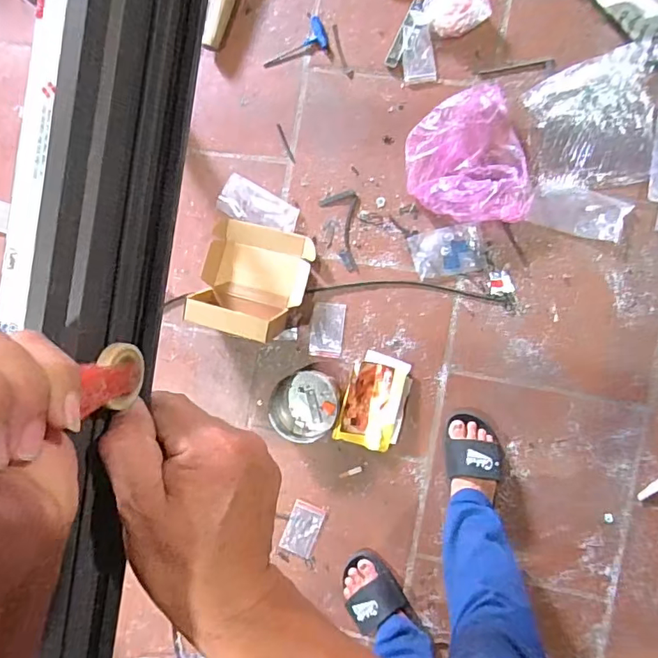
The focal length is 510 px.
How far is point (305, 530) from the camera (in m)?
1.123
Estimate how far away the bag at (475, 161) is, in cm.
104.7
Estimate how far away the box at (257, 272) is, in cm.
108.4
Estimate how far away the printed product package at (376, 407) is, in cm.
109.4
